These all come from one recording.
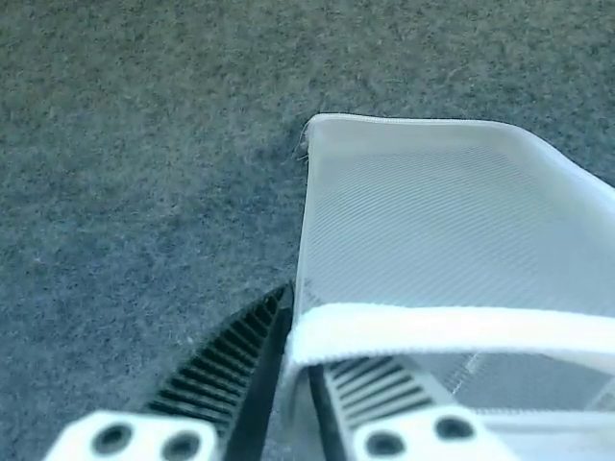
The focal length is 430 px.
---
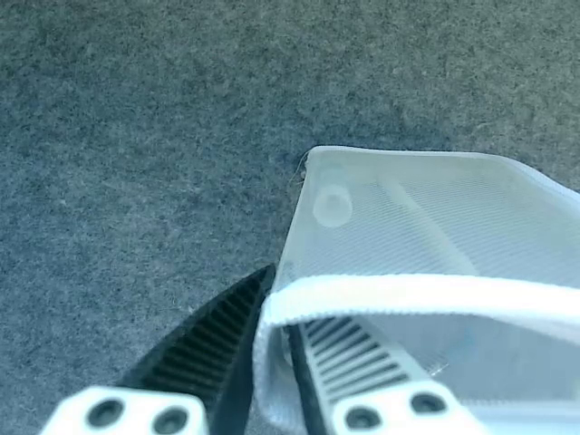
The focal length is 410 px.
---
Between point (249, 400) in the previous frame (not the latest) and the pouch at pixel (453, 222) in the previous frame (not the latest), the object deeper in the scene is the pouch at pixel (453, 222) in the previous frame (not the latest).
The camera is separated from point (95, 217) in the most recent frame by 10 in.
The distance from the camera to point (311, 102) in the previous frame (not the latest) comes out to 12 in.
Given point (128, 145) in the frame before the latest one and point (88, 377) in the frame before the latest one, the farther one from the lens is point (128, 145) in the frame before the latest one.
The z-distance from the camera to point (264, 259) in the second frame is 11 in.
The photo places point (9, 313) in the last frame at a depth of 10 in.
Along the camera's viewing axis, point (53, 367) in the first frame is 10 in out.
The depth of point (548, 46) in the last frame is 11 in.
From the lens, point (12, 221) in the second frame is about 10 in away.
